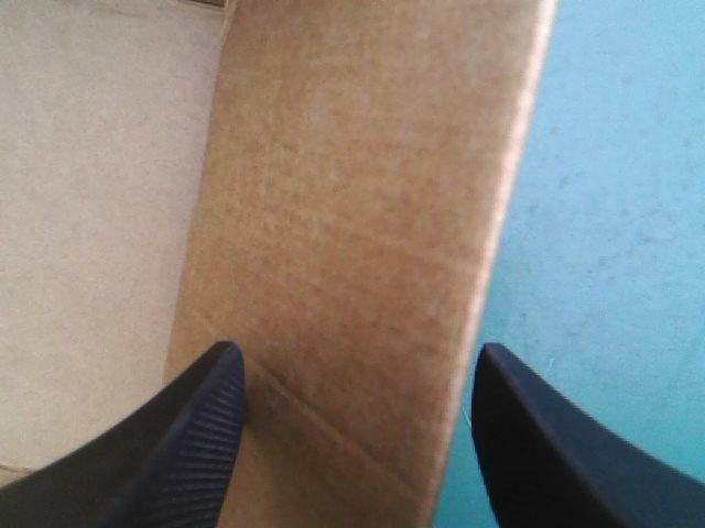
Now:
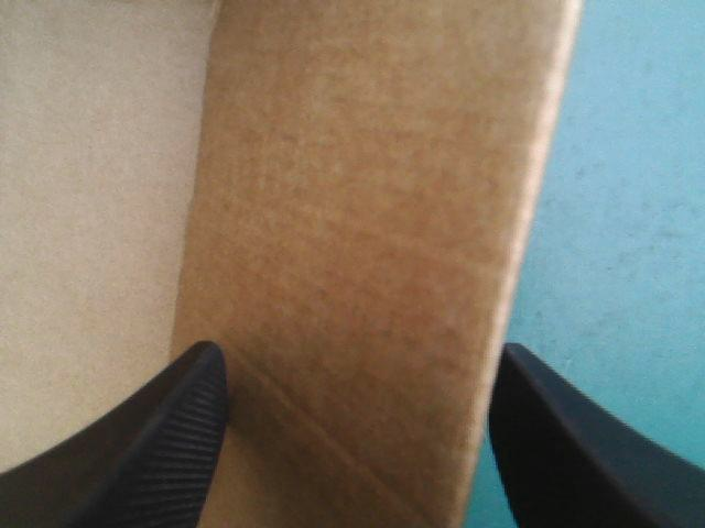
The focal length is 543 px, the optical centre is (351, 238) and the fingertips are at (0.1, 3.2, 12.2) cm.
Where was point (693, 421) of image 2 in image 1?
[669, 418]
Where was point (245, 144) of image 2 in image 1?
[248, 153]
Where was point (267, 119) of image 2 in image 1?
[269, 130]
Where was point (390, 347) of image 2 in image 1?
[377, 336]
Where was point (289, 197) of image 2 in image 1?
[287, 202]
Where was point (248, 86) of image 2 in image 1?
[253, 99]
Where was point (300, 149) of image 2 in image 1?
[299, 157]
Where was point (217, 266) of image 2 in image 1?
[218, 268]
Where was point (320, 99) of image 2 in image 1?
[318, 112]
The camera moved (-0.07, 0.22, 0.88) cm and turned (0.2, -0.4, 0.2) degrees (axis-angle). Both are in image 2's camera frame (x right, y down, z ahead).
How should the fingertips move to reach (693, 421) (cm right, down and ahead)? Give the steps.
In image 1: (669, 418)
Lens distortion: small
Without the rotation = (669, 418) rotated by (-0.2, 0.4, -0.2) degrees = (675, 420)
Parallax in x = 675 - 693 = -18 px
Pixels from centre = 675 - 351 = 324 px
Depth = (focal length · move right - pixels from centre · move ahead) / parallax = (543 · (-0.07) - 324 · 0.88) / (-18) = (-38.01 - 285.12) / (-18) = -323.13 / (-18) = 18.0 cm
Right of the camera = (x - centre x) · depth / focal length = (693 - 351) · 18.0 / 543 = 11.3 cm
Down from the camera = (y - centre y) · depth / focal length = (421 - 238) · 18.0 / 543 = 6.1 cm
Offset = (right, down, depth) - fingertips = (11.3, 6.1, 18.0) - (0.1, 3.2, 12.2) = (11.2, 2.9, 5.8) cm
Between the fingers? no
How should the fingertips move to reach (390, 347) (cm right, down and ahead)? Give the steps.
In image 1: (377, 336)
Lens distortion: small
Without the rotation = (377, 336) rotated by (-0.2, 0.4, -0.2) degrees = (381, 338)
Parallax in x = 381 - 390 = -9 px, too small to triangulate
Depth by eye ≈ 8.9 cm
Right of the camera = (x - centre x) · depth / focal length = (390 - 351) · 8.9 / 543 = 0.6 cm
Down from the camera = (y - centre y) · depth / focal length = (347 - 238) · 8.9 / 543 = 1.8 cm
Offset = (right, down, depth) - fingertips = (0.6, 1.8, 8.9) - (0.1, 3.2, 12.2) = (0.5, -1.4, -3.3) cm
Between the fingers? no
